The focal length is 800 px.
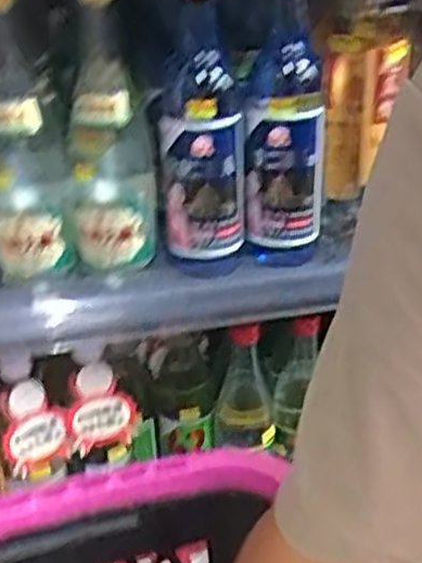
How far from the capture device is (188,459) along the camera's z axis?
0.623m

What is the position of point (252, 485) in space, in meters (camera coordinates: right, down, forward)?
(0.033, 0.163, 0.627)

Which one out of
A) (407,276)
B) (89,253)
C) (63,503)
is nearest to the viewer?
(407,276)

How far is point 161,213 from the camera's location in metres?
0.684

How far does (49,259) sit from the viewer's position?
0.665 m

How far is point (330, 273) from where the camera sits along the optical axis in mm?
729

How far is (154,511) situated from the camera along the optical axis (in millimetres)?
632

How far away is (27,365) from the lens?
71.2cm

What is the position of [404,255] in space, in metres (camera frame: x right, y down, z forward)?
(0.067, -0.009, 0.281)

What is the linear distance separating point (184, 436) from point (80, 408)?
0.151m

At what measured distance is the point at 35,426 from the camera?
0.742 meters

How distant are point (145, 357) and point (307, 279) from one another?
226 millimetres

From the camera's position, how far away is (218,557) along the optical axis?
0.656m

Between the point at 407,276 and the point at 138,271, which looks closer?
the point at 407,276

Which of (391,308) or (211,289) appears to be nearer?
(391,308)

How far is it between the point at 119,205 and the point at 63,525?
0.857ft

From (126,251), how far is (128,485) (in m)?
0.193

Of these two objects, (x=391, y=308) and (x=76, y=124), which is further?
(x=76, y=124)

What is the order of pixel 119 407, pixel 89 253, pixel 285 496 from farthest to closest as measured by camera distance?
1. pixel 119 407
2. pixel 89 253
3. pixel 285 496

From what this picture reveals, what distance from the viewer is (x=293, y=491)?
13.95 inches

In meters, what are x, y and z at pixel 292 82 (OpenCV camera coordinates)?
(0.064, -0.156, 0.655)

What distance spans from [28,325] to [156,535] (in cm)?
20.8

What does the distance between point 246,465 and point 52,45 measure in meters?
0.460
